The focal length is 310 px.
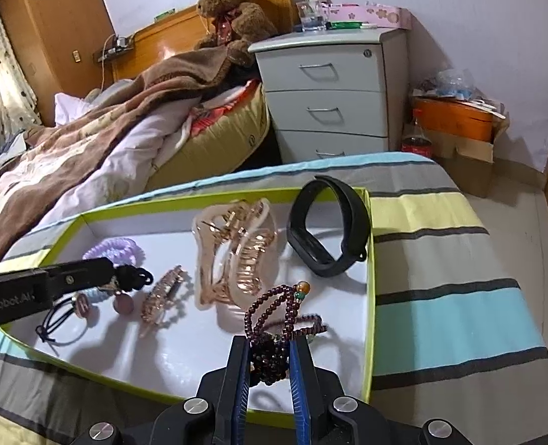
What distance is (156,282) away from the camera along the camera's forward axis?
0.684ft

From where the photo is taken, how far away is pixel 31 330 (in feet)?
0.646

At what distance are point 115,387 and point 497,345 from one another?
0.217 metres

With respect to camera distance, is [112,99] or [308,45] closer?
[308,45]

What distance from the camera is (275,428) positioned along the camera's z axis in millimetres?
123

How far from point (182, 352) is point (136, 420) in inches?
2.00

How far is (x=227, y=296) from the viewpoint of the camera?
16.3 centimetres

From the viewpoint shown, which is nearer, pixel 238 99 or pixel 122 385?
pixel 122 385

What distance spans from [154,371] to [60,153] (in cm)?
119.7

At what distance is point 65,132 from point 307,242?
1526 mm

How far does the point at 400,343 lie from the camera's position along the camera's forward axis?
145mm

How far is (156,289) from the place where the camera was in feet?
0.660

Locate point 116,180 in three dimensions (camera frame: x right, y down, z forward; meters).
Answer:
(-0.338, -0.101, 0.608)

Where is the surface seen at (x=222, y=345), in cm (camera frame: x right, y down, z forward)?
(-3.0, 7.0, 16.5)

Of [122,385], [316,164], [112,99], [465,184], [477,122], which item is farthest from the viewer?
[112,99]

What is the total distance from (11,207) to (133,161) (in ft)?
1.240

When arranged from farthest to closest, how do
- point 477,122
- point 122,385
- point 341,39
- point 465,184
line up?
1. point 465,184
2. point 477,122
3. point 341,39
4. point 122,385

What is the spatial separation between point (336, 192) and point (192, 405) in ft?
0.459

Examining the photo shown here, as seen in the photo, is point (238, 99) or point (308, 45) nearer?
point (308, 45)

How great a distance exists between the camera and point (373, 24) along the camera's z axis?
0.839 m

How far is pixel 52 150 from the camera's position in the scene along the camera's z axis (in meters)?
1.138

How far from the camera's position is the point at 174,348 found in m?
0.168

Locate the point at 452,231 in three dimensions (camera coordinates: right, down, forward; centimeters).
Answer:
(13.0, 0.2, 19.9)
